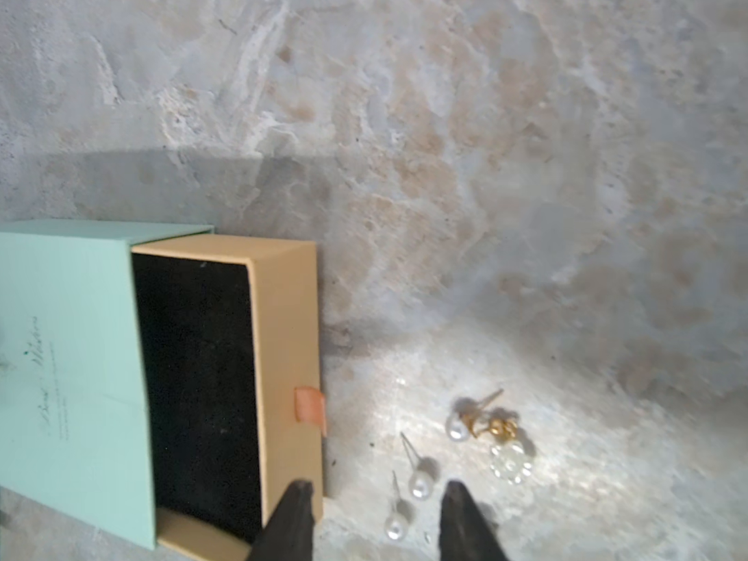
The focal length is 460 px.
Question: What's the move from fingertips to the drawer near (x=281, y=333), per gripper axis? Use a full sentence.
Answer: The TCP reaches the drawer near (x=281, y=333) after a tool-frame translation of 29 millimetres left, 10 millimetres up and 41 millimetres forward.

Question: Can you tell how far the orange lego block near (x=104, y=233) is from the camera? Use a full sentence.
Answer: The camera can't see the orange lego block from here.

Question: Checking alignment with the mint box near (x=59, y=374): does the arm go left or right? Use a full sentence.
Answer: The mint box near (x=59, y=374) lies to the gripper's left.

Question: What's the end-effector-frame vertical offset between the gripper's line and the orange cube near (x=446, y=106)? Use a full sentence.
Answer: The camera can't see the orange cube from here.

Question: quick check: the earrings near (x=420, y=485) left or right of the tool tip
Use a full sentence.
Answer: To grasp the earrings near (x=420, y=485), the jaws have to slide right.

